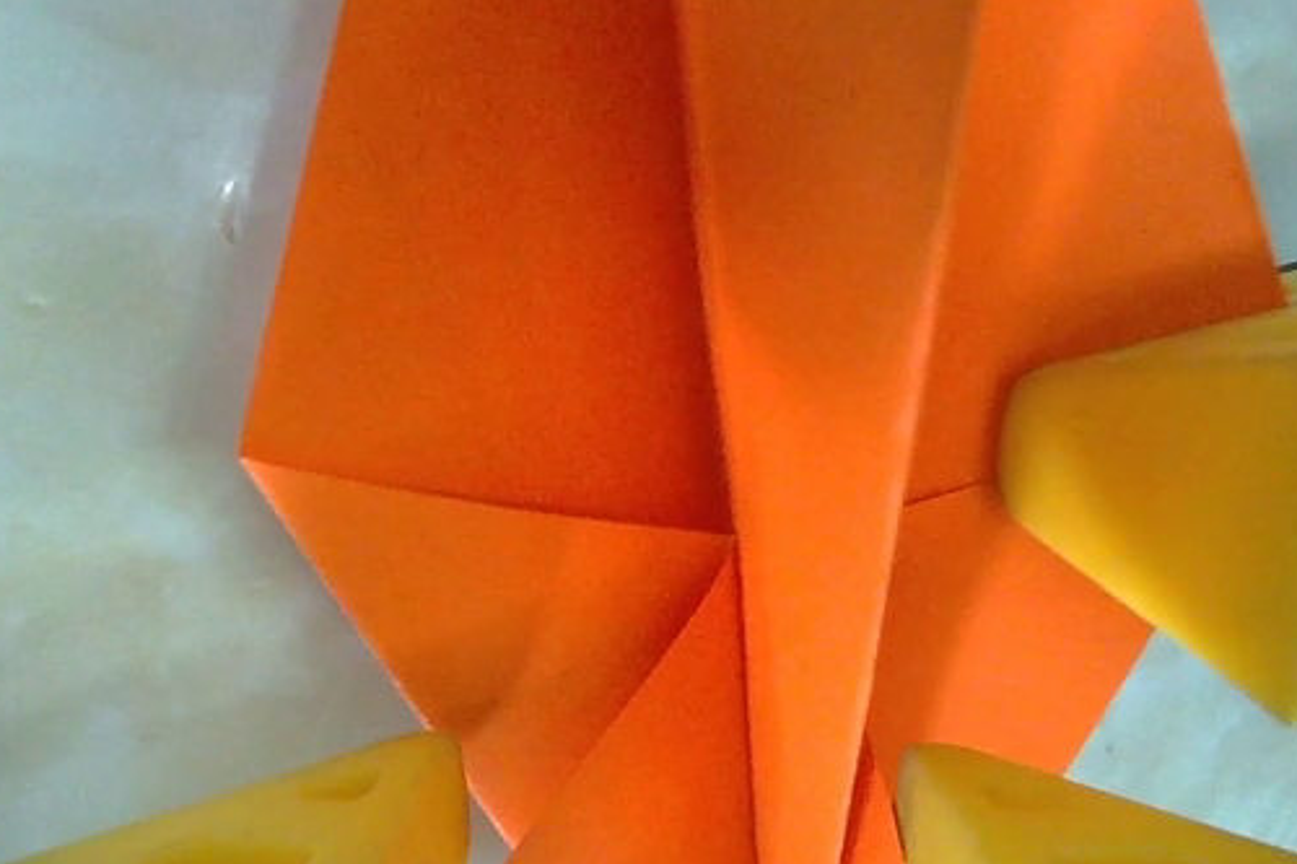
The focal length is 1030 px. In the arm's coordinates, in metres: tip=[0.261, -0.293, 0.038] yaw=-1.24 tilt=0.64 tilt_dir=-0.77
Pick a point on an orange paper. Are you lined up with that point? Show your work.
Orange paper: pixel (613, 268)
Spot straight below the gripper: (654, 769)
Gap right in the image ≈ 0.000 m
Gap up in the image ≈ 0.047 m
Image right, in the arm's axes = (cos(yaw), sin(yaw)) = (cos(-1.24), sin(-1.24)) = (0.325, -0.946)
Image up, in the arm's axes = (-sin(yaw), cos(yaw)) = (0.946, 0.325)
Move = gap right × image right + gap up × image up = 0.000 × (0.325, -0.946) + 0.047 × (0.946, 0.325) = (0.044, 0.015) m
Goal = tip + move = (0.261, -0.293) + (0.044, 0.015) = (0.305, -0.278) m
Distance to move = √(0.044² + 0.015²) = 0.046 m
Lined up (within 0.02 m)? 0.046 ≥ 0.02, so no
